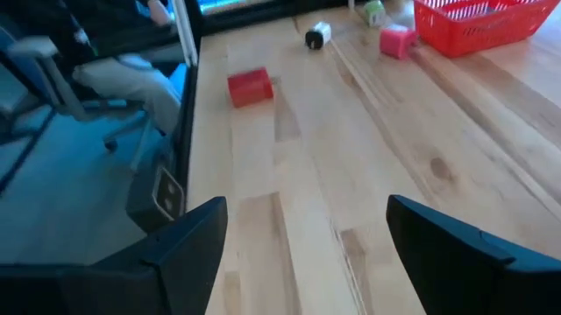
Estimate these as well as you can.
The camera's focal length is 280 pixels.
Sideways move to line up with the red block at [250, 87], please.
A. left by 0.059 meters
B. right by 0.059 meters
A.

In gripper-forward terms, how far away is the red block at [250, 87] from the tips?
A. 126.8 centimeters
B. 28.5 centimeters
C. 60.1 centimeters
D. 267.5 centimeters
B.

